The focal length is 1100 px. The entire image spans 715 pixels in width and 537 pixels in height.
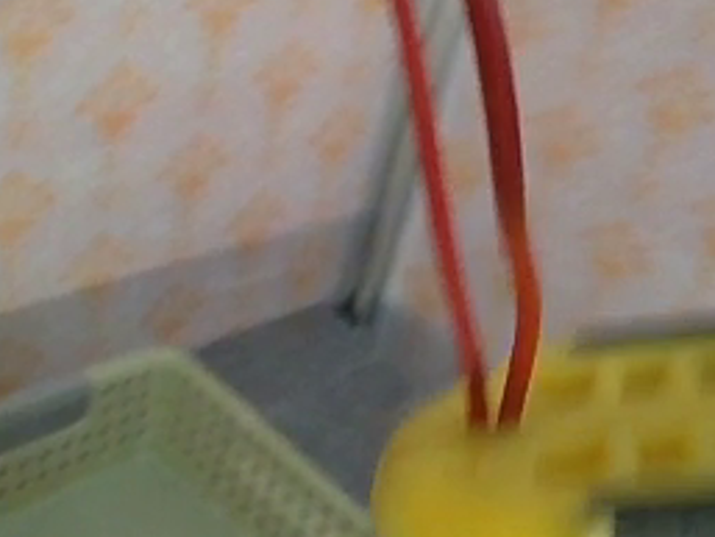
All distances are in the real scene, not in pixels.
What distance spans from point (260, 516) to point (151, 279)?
0.20 metres

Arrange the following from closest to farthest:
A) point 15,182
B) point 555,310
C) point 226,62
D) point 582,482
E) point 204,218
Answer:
point 582,482 → point 15,182 → point 226,62 → point 204,218 → point 555,310

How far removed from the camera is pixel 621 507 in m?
0.14

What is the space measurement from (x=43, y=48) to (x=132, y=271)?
0.20 meters

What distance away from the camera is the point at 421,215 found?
926mm

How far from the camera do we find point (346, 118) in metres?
0.86

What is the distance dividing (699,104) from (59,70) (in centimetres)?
41.8

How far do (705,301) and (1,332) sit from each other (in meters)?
0.48

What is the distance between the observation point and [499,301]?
0.90m

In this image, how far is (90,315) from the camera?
2.506ft

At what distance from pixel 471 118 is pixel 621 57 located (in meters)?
0.14

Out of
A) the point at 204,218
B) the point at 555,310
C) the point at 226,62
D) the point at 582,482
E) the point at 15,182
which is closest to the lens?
the point at 582,482

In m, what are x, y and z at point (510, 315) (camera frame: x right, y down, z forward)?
(0.125, 0.038, 0.895)

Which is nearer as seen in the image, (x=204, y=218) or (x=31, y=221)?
(x=31, y=221)

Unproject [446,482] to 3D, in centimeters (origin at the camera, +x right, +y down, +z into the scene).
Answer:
(1.2, 2.9, 15.0)

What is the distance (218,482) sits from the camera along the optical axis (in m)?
0.70

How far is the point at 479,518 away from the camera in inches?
5.71

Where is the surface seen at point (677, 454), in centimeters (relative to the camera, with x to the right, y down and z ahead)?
(4.3, 2.5, 14.8)

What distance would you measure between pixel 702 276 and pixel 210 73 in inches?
14.53

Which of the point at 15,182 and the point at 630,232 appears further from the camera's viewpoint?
the point at 630,232

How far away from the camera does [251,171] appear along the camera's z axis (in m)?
0.81

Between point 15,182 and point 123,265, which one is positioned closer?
point 15,182

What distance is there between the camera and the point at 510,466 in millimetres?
150
